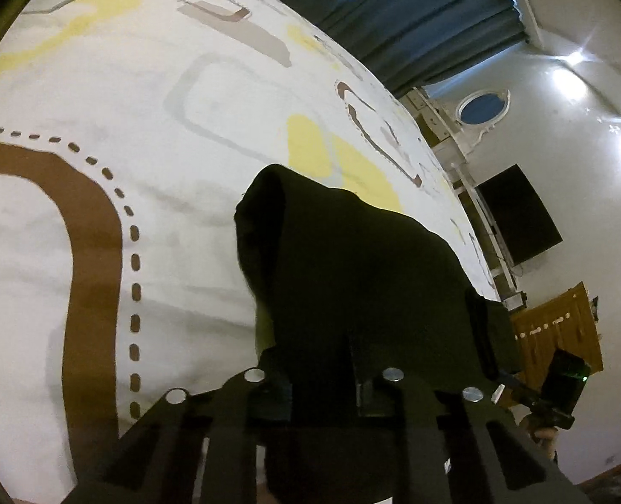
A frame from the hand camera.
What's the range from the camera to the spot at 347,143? The camera is 29.2 centimeters from the spot at 347,143.
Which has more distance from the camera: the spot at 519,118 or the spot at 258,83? The spot at 519,118 lies farther out.
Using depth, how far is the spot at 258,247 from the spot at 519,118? approx 322.4 centimeters
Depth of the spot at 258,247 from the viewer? The depth is 12.4 centimeters.
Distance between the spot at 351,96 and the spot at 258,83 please Straight line: 32.9 centimeters.
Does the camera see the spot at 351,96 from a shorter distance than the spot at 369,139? No.
